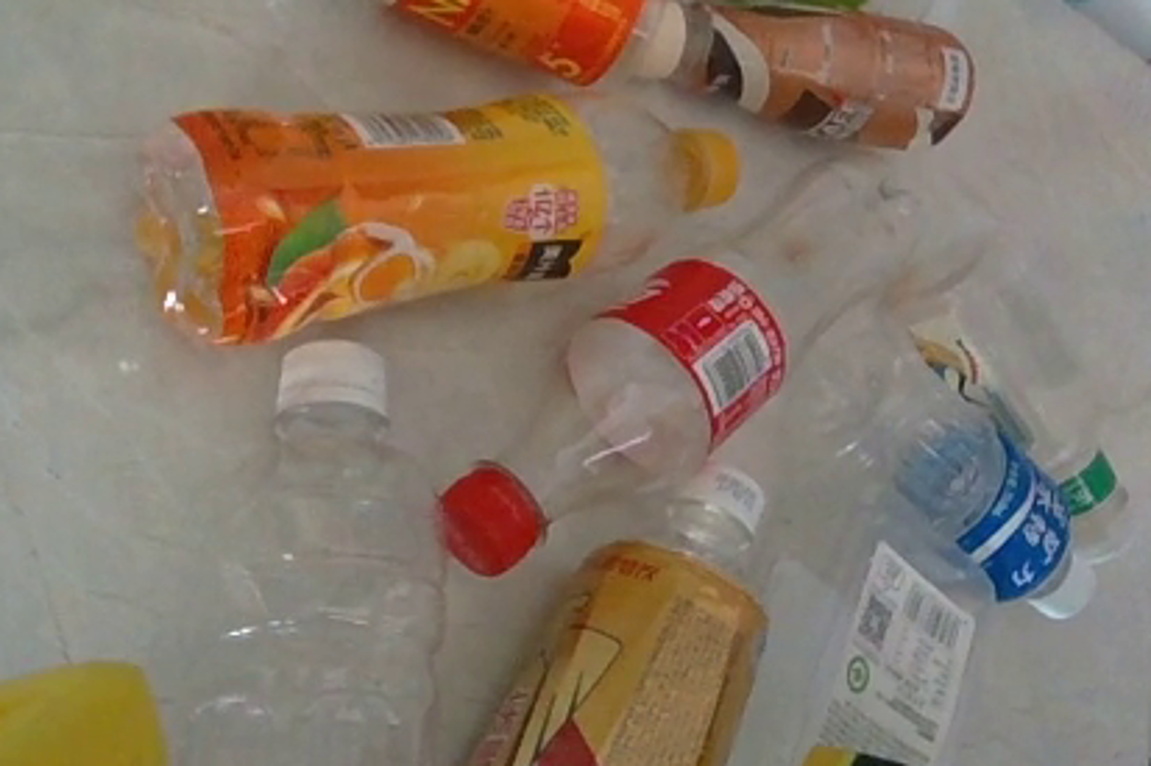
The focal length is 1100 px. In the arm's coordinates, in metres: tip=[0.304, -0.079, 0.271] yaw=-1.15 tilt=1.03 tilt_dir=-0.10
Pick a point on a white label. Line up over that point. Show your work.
White label: pixel (895, 692)
Where the gripper would land: (66, 739)
Gap right in the image ≈ 0.252 m
Gap up in the image ≈ 0.014 m
Image right, in the arm's axes = (cos(yaw), sin(yaw)) = (cos(-1.15), sin(-1.15)) = (0.408, -0.913)
Image up, in the arm's axes = (-sin(yaw), cos(yaw)) = (0.913, 0.408)
Move = gap right * image right + gap up * image up = 0.252 * (0.408, -0.913) + 0.014 * (0.913, 0.408) = (0.116, -0.224) m
Goal = tip + move = (0.304, -0.079) + (0.116, -0.224) = (0.420, -0.303) m
Length of the move = sqrt(0.116^2 + (-0.224)^2) = 0.252 m
Lined up before moving (within 0.02 m)? 0.252 >= 0.02, so no
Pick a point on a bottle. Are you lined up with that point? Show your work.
Bottle: pixel (282, 224)
Where the gripper would land: (66, 739)
Gap right in the image ≈ 0.015 m
Gap up in the image ≈ 0.124 m
Image right, in the arm's axes = (cos(yaw), sin(yaw)) = (cos(-1.15), sin(-1.15)) = (0.408, -0.913)
Image up, in the arm's axes = (-sin(yaw), cos(yaw)) = (0.913, 0.408)
Move = gap right * image right + gap up * image up = 0.015 * (0.408, -0.913) + 0.124 * (0.913, 0.408) = (0.119, 0.037) m
Goal = tip + move = (0.304, -0.079) + (0.119, 0.037) = (0.423, -0.042) m
Length of the move = sqrt(0.119^2 + 0.037^2) = 0.125 m
Lined up (within 0.02 m)? 0.125 >= 0.02, so no
